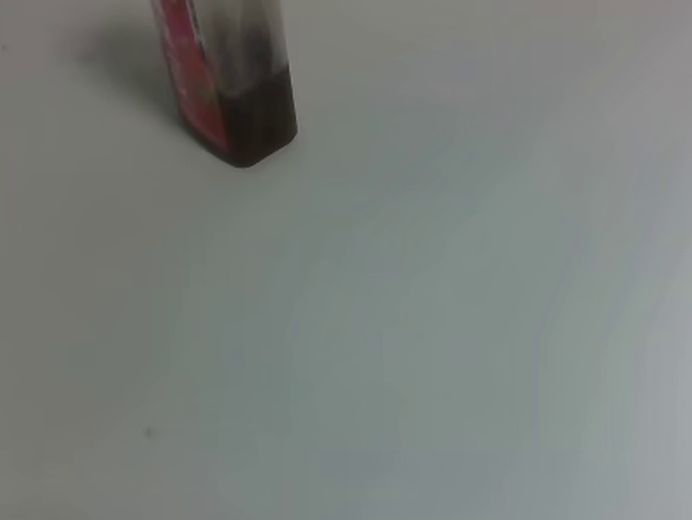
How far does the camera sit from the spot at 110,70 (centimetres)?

50.8 cm

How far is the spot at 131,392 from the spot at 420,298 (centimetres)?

11.8 cm

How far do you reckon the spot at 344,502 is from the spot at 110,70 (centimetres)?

26.3 cm

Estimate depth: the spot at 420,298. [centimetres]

40.6 cm

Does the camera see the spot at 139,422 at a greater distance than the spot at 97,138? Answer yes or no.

no

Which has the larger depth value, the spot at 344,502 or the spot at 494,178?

the spot at 494,178

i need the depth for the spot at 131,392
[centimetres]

38.3 cm

